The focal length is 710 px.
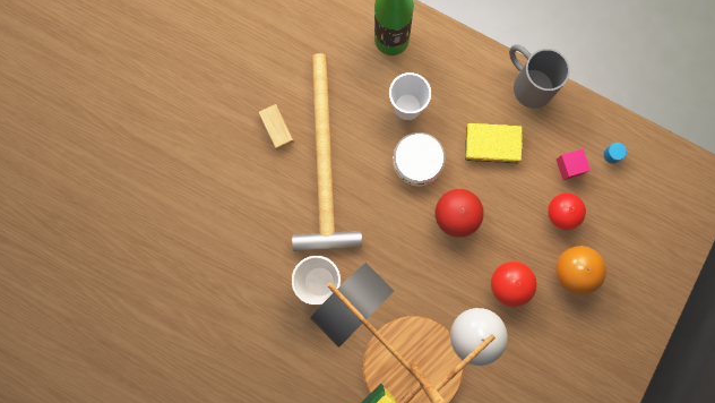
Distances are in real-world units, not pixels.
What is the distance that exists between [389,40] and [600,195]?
17.04 inches

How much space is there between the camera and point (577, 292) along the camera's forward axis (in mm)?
1102

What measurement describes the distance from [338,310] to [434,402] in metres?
0.167

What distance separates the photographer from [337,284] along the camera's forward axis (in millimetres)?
1086

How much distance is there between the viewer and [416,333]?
1132 millimetres

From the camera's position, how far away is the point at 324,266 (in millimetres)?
1146

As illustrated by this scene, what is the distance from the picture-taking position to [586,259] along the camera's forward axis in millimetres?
1088

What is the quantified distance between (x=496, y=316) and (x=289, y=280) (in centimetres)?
43.5

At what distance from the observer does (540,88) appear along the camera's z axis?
1.099m

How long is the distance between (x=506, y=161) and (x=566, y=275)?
0.211 m

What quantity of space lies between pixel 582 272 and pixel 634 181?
20.6 cm

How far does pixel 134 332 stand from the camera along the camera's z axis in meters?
1.155

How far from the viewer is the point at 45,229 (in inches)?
46.57

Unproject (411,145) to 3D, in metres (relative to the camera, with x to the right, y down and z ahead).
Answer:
(0.088, -0.091, 1.156)

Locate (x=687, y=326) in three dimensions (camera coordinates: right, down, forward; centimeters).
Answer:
(58.6, 22.3, 124.6)

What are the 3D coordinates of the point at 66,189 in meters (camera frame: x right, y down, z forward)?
(-0.475, -0.020, 1.192)

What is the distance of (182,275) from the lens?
1.167 metres
